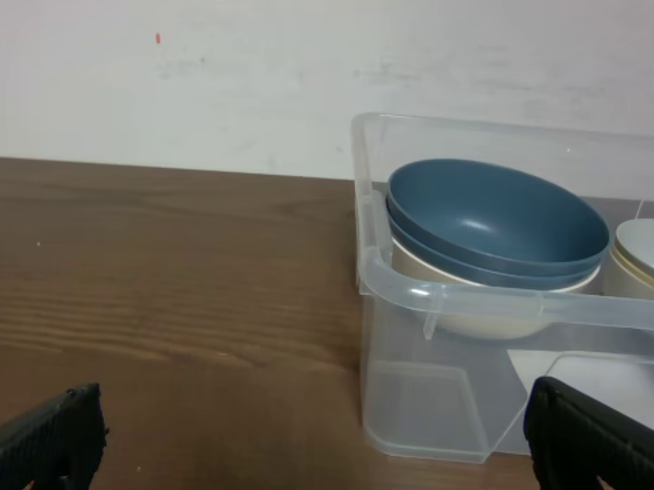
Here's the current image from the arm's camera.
Input: So is the container seen at <447, 381> left of the fingers, or right of them? Reply in plain English.
Output: Right, as far as I can tell.
Input: Along the direction of approach, how far does the container seen at <447, 381> lie ahead of the tips, in centimetres? Reply in plain English.
Output: I'd say 10.1 cm.
Input: How far does the arm still need to advance before the fingertips are even with the dark blue round bowl seen at <499, 219>, in centimetres? Reply in plain English.
Output: 30.2 cm more.
Input: How far to the side of the end effector does the dark blue round bowl seen at <499, 219> lie, in centimetres? Reply in plain English.
Output: Close to 17.4 cm right.
